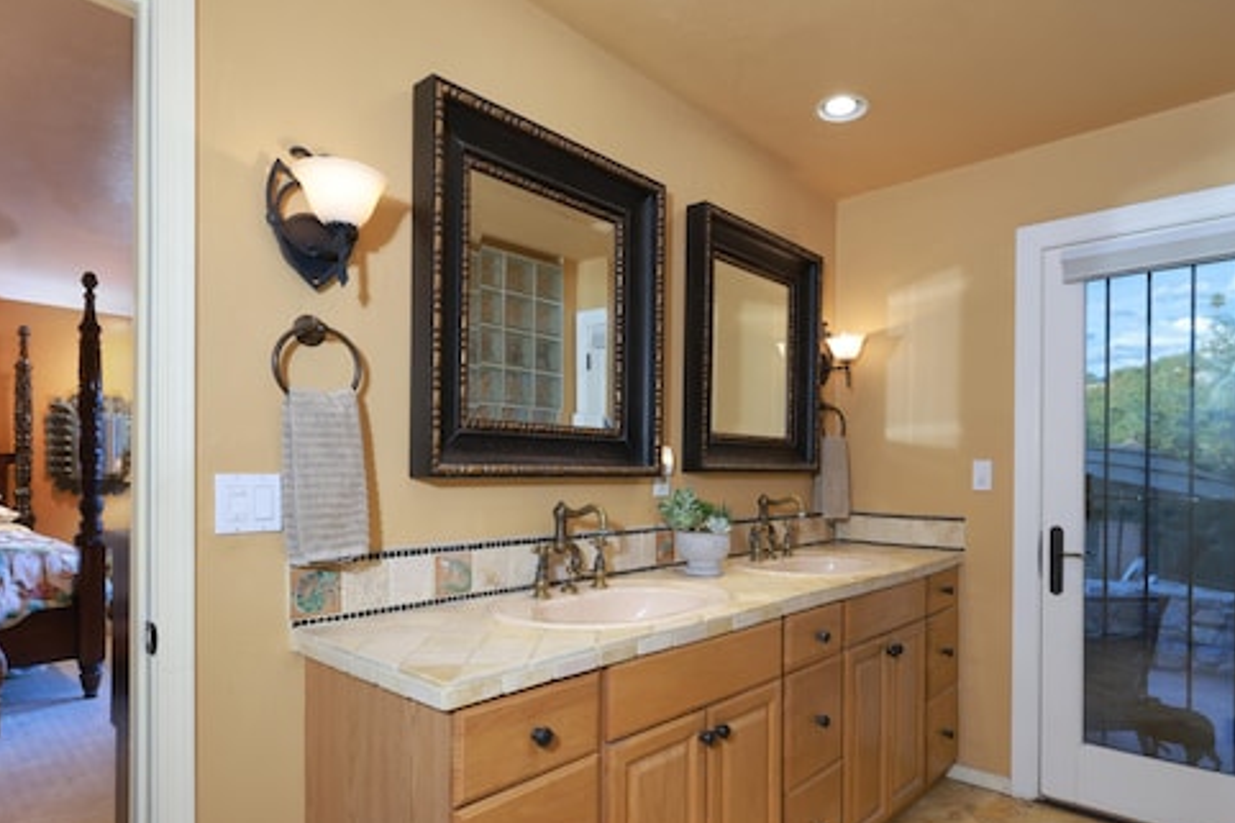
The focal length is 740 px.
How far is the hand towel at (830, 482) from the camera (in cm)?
313.3
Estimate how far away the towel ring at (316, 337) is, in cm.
152.0
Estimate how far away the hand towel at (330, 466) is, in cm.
149.8
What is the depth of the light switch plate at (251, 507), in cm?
145.3
